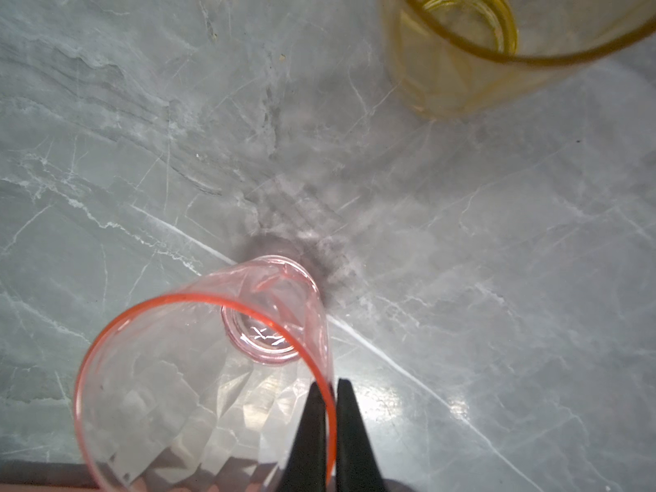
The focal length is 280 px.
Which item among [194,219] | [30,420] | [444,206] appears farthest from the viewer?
[30,420]

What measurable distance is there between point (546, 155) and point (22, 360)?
0.376m

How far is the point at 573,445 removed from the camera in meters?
0.166

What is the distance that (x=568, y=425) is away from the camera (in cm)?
16.5

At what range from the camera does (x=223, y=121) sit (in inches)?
6.54

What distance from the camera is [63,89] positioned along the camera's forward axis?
0.177 metres

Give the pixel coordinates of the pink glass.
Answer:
[194,383]

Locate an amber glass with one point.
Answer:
(458, 55)

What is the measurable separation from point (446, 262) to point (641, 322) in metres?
0.108

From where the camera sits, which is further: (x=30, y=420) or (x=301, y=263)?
(x=30, y=420)

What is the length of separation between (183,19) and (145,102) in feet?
0.169

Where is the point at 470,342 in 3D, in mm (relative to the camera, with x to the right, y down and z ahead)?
(84, 53, 166)

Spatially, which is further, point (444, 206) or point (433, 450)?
point (433, 450)

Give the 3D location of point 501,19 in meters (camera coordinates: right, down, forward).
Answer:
(0.088, -0.108, 0.137)

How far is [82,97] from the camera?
0.176m

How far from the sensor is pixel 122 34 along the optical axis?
0.548 ft

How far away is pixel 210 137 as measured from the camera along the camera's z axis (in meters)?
0.169

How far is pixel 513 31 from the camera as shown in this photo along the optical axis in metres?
0.137

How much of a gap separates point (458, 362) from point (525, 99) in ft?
0.466
